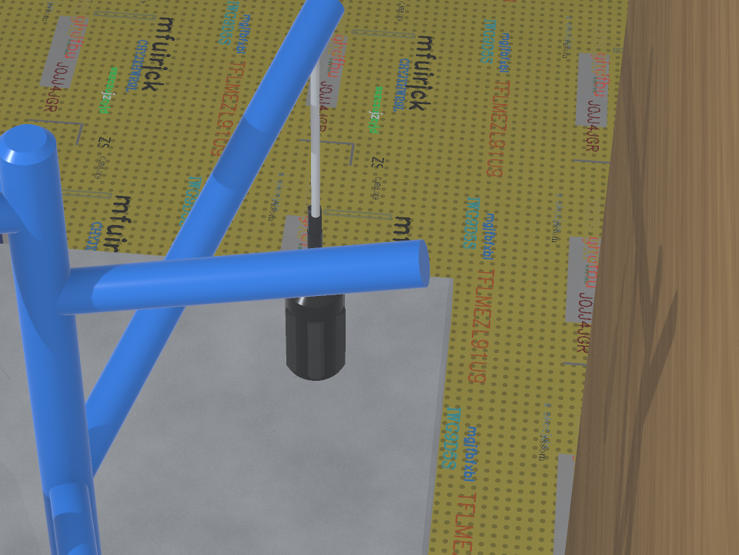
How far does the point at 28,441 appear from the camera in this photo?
1.055 metres

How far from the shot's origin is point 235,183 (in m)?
0.661

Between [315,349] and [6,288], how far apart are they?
37.7 centimetres

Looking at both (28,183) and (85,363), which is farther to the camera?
(85,363)

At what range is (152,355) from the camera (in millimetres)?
639

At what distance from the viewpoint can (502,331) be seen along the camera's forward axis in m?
2.349

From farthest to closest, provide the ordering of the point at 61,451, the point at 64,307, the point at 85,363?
1. the point at 85,363
2. the point at 61,451
3. the point at 64,307

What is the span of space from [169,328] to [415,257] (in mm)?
118

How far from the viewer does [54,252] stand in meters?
0.558

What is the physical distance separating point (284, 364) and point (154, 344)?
45.0 cm

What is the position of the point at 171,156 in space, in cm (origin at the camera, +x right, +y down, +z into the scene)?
(-21.1, -12.8, 252.1)

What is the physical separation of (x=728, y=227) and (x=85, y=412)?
203 mm

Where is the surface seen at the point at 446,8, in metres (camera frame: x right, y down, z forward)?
(0.087, -0.305, 2.700)

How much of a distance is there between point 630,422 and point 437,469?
1.469 meters

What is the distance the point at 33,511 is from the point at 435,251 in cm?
142.1

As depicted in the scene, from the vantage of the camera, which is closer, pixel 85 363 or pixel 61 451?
pixel 61 451

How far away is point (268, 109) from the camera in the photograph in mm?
671

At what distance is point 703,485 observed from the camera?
1.575 ft

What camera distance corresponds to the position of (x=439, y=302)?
1.118 m

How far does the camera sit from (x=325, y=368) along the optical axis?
2.579 feet

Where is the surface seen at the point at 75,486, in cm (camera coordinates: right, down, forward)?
(-7.6, 5.4, 61.6)

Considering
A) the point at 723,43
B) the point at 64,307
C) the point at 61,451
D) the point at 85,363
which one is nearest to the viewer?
the point at 723,43
